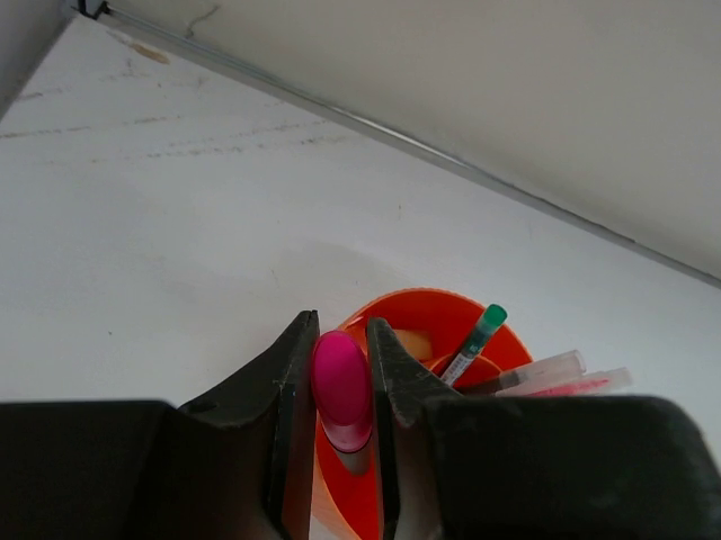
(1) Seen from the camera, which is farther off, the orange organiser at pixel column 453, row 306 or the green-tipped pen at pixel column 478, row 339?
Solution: The orange organiser
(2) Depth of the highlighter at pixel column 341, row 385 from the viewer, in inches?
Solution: About 4 inches
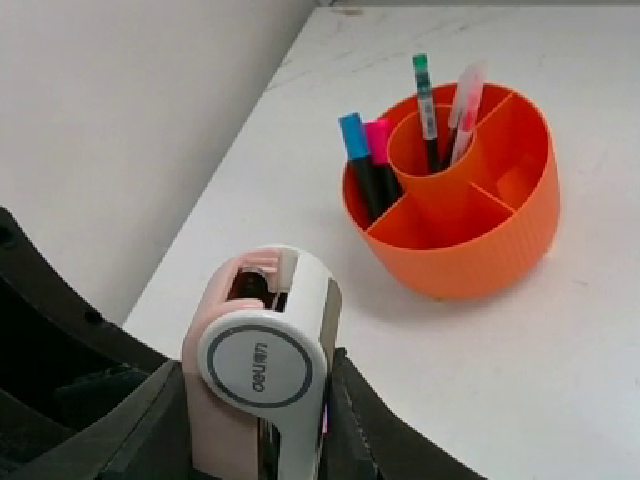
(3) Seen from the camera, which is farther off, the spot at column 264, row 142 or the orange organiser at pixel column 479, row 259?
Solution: The spot at column 264, row 142
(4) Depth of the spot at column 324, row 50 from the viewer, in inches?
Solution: About 29 inches
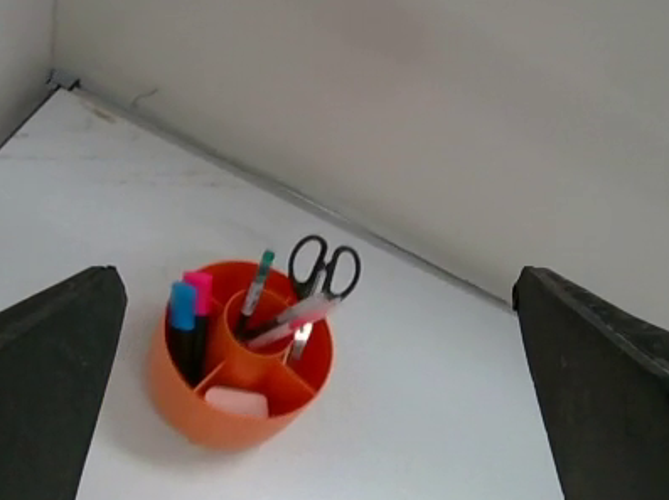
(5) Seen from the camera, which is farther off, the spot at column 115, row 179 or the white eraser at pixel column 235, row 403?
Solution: The spot at column 115, row 179
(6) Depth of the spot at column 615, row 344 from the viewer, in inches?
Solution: About 4 inches
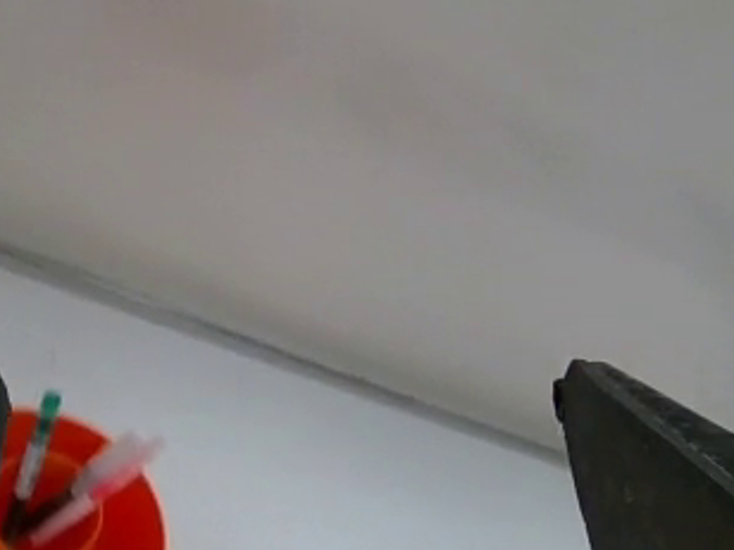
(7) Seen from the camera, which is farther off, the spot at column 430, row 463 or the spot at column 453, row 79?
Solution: The spot at column 430, row 463
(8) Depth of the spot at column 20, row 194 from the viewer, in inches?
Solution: About 27 inches
